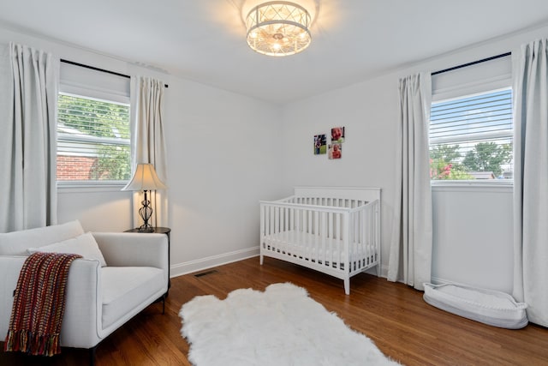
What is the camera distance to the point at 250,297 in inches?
98.3

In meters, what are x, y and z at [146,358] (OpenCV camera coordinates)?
(-0.79, 1.09, 1.66)

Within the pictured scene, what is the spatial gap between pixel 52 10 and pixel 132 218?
6.04ft

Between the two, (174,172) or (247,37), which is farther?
(174,172)

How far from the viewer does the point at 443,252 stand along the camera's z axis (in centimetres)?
265

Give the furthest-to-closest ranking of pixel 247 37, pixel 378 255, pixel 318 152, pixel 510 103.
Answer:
pixel 318 152 > pixel 378 255 > pixel 510 103 > pixel 247 37

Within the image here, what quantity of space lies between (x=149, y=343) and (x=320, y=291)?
61.5 inches

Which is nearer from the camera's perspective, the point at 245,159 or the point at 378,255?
the point at 378,255

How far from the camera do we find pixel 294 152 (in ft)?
13.5

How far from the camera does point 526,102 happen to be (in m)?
2.16

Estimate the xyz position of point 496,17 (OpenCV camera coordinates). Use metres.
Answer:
(1.63, -1.21, 1.97)

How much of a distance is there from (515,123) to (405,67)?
1.14 m

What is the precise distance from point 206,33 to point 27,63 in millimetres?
1479

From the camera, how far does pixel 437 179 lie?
2709 mm

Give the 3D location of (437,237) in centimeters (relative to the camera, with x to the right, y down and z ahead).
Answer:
(163, 54, 268)

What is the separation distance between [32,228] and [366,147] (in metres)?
3.36

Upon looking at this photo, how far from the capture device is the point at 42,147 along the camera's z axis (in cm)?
221

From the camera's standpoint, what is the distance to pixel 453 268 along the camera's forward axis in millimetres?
2588

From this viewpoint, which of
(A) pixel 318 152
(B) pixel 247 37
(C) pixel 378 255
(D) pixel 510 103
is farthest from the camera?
(A) pixel 318 152

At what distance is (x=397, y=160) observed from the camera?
9.33ft

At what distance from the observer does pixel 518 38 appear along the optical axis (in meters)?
2.22

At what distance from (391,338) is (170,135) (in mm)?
2863
